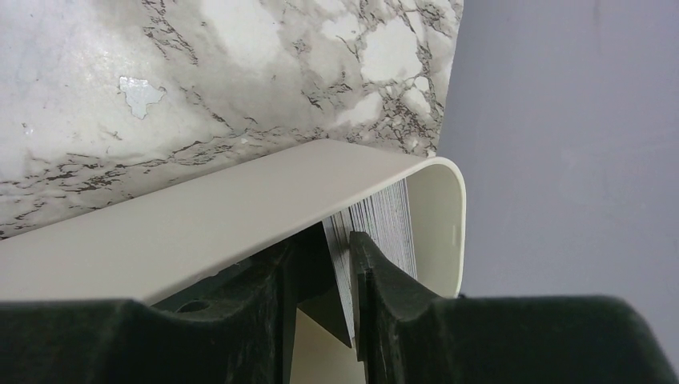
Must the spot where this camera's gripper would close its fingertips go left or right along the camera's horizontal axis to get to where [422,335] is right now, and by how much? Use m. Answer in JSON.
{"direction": "right", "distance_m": 0.016}

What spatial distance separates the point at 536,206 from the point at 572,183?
0.03 metres

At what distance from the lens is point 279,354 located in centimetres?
9.3

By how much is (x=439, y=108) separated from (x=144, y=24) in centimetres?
20.7

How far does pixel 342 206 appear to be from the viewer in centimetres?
12.8

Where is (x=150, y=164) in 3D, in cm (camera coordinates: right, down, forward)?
(-8.0, -1.3, 14.5)

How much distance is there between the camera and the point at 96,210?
136 mm

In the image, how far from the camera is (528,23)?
259 millimetres

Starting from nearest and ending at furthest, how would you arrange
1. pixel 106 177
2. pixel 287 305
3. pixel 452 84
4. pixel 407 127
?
1. pixel 287 305
2. pixel 106 177
3. pixel 407 127
4. pixel 452 84

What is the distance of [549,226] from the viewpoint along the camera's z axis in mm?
262

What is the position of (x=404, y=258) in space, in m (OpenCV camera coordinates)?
(0.034, 0.035, 0.188)

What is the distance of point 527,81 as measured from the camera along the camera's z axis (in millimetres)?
264

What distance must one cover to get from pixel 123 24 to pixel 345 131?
0.398 ft

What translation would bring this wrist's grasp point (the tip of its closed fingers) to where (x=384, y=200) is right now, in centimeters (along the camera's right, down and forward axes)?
(2.8, -1.5, 2.0)

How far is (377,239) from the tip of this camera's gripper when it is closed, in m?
0.03

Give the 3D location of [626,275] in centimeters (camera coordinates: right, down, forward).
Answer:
(18.9, 5.4, 22.8)

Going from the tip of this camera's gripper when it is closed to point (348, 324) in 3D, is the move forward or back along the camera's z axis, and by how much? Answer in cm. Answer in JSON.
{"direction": "forward", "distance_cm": 2.2}

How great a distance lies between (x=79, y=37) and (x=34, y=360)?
131 mm

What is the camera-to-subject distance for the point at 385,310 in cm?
6.7

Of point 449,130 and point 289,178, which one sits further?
point 449,130

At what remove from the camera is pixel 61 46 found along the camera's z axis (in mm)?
117

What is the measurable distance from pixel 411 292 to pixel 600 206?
227 millimetres

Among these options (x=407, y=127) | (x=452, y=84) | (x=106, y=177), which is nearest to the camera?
(x=106, y=177)

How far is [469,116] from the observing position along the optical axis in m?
0.30

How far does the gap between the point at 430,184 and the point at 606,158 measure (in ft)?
0.50

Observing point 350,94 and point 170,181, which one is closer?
point 170,181
